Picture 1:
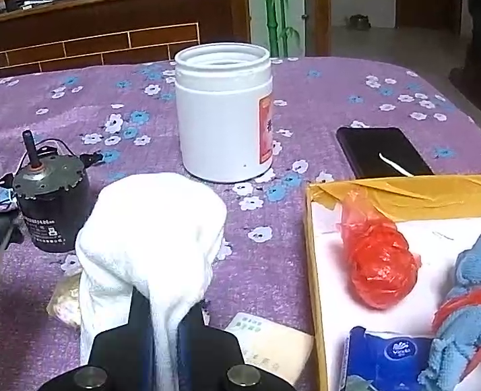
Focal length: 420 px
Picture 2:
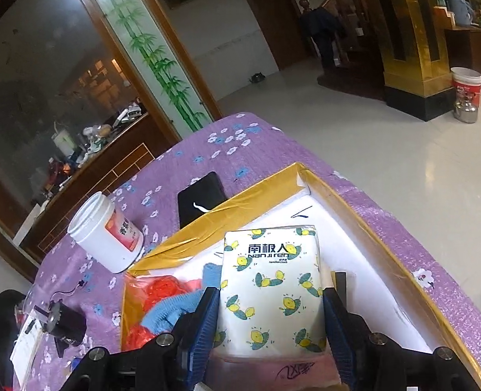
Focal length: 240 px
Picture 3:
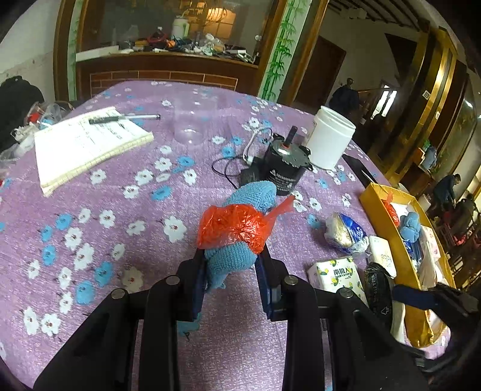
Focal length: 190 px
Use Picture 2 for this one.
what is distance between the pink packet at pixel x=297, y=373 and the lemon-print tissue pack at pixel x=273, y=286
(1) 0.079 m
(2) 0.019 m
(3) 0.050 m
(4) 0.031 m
(3) 0.050 m
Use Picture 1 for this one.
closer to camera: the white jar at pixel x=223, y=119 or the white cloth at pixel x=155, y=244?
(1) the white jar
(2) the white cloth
(2) the white cloth
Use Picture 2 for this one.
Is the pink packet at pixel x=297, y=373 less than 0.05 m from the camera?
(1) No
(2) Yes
(1) No
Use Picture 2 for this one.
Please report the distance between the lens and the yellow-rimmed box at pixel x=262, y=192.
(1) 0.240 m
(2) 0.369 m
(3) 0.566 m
(1) 0.240 m
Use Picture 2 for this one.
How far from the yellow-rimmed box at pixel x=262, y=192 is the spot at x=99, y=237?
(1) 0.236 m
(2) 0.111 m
(1) 0.236 m
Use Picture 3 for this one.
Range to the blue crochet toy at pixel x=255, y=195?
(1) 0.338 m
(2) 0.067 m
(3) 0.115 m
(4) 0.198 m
(3) 0.115 m
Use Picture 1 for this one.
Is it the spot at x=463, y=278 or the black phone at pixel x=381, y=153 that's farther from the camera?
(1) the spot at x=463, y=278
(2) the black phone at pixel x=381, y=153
(2) the black phone at pixel x=381, y=153
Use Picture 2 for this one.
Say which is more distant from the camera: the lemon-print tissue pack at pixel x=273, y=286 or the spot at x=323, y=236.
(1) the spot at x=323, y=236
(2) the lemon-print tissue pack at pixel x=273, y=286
(1) the spot at x=323, y=236
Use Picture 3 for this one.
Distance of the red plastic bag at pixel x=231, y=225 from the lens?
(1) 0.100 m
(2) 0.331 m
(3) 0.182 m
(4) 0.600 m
(1) 0.100 m
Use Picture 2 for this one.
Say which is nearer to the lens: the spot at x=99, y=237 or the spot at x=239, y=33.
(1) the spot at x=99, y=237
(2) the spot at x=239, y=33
(1) the spot at x=99, y=237
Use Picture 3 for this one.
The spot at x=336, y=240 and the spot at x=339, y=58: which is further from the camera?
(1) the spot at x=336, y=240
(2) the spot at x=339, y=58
(2) the spot at x=339, y=58
